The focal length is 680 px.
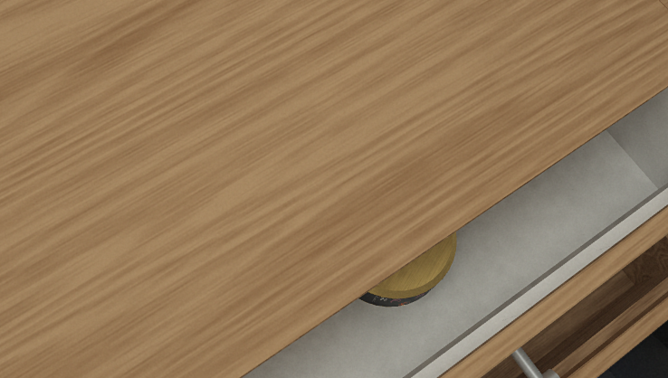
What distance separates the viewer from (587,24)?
433mm

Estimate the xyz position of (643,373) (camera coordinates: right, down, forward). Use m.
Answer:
(0.414, 0.247, 0.917)

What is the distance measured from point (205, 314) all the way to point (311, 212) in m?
0.078

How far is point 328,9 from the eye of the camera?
1.368ft

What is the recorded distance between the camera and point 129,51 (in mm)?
392

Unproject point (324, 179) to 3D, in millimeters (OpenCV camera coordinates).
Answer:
(-5, -5, 376)

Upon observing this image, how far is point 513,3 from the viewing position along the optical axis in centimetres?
43.3

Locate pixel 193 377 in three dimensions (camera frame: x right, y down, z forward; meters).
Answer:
(-0.069, 0.092, 0.331)

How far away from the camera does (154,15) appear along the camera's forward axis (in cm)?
40.2

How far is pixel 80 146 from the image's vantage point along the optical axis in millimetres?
368

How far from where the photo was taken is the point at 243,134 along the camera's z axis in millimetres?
381

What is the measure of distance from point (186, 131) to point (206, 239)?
0.210 ft

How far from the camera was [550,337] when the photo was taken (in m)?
0.581

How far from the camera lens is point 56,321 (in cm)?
33.3

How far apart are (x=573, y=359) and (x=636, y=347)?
0.504 meters
